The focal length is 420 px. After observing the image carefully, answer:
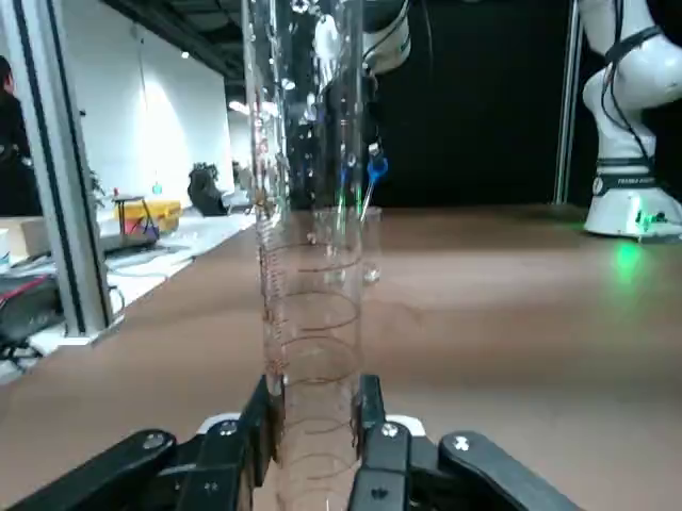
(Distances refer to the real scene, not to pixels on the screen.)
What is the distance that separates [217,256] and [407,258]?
0.435m

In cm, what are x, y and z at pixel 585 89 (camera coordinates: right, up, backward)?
(60.5, 42.9, -102.2)

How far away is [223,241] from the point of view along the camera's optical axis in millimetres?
1133

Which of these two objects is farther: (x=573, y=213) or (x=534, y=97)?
(x=534, y=97)

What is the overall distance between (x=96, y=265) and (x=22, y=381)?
0.164 m

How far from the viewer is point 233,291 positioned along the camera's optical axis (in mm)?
689

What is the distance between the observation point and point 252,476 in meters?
0.111

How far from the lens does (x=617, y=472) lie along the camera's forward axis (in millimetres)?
274

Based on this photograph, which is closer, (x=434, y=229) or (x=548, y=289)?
(x=548, y=289)

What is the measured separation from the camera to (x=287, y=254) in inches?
4.68

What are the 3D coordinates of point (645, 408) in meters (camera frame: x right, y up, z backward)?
(0.249, -0.121, -0.337)

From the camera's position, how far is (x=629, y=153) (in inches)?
36.47

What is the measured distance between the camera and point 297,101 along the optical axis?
0.358 feet

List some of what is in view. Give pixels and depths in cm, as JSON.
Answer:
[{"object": "upright graduated cylinder", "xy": [309, 265], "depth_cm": 11.9}]

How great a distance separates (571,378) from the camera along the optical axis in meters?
0.387

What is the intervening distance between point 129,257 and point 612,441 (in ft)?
3.204

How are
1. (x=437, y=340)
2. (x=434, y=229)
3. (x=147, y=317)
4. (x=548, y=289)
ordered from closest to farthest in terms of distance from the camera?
(x=437, y=340)
(x=147, y=317)
(x=548, y=289)
(x=434, y=229)

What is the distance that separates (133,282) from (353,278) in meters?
0.749
